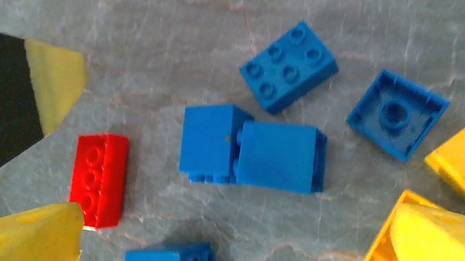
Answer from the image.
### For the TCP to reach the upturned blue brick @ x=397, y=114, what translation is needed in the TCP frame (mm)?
right: 76mm, up: 4mm and forward: 60mm

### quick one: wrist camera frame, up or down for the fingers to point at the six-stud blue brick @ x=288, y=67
up

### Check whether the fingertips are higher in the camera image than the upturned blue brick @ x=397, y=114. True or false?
false

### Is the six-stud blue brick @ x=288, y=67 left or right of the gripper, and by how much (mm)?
right: 29mm

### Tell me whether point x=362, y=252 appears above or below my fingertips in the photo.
below

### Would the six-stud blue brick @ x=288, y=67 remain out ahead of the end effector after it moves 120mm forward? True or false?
false

